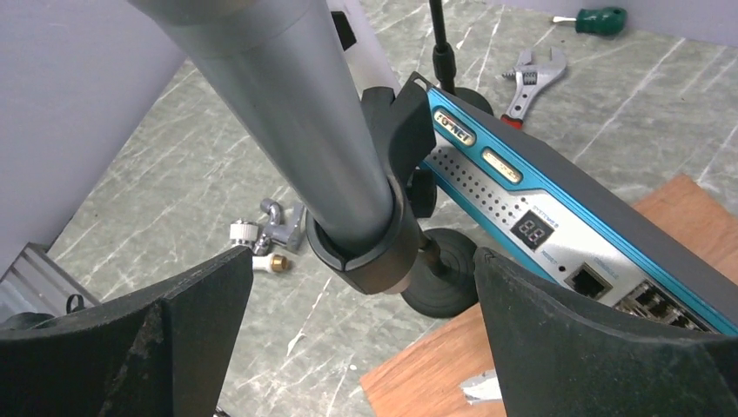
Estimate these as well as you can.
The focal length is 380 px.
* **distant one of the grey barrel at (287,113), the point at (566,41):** The point at (566,41).
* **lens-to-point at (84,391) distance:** 2.6 in.
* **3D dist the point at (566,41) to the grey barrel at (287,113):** 22.3 in.
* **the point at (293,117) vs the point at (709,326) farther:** The point at (709,326).
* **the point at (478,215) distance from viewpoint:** 8.3 in.
